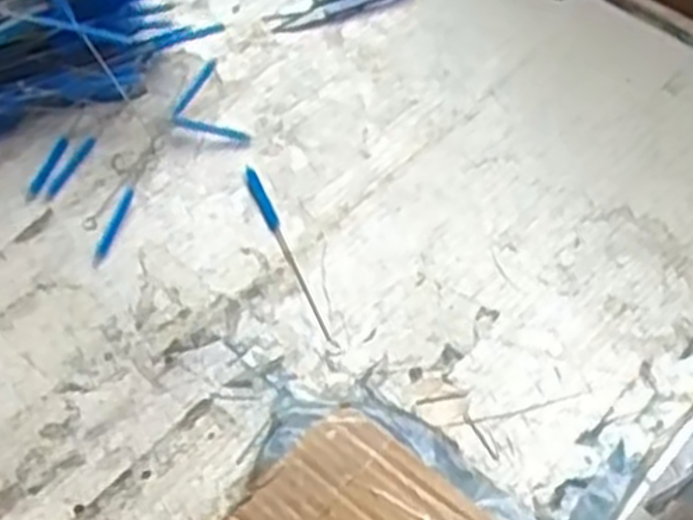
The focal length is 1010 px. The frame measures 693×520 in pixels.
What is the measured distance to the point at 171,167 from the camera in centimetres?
57.1

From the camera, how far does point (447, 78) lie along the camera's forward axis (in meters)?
0.633

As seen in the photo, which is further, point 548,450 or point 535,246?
point 535,246

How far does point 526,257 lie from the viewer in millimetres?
540

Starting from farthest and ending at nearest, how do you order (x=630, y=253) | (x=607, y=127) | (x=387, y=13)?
(x=387, y=13) → (x=607, y=127) → (x=630, y=253)

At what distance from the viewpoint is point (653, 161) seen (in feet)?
1.960

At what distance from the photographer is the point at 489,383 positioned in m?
0.489

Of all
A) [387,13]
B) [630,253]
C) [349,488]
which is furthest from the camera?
[387,13]

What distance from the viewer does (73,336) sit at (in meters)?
0.499

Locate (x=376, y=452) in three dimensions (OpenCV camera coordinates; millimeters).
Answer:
(14, 87, 455)

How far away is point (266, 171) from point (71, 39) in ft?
0.423

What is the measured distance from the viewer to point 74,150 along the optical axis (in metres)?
0.576

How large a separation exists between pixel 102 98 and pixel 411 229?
19.6cm

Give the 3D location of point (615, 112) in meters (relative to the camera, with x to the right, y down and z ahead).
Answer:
(0.166, -0.091, 0.621)

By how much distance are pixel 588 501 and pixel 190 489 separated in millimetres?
178

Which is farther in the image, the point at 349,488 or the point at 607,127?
the point at 607,127

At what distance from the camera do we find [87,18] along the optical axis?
589 mm

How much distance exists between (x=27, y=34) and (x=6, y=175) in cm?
7.7

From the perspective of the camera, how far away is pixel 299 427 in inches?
18.33

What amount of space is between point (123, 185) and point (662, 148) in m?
0.316

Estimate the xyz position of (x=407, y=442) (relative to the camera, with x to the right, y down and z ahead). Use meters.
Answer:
(0.028, 0.084, 0.463)

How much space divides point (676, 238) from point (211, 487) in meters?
0.287

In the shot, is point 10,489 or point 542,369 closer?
point 10,489
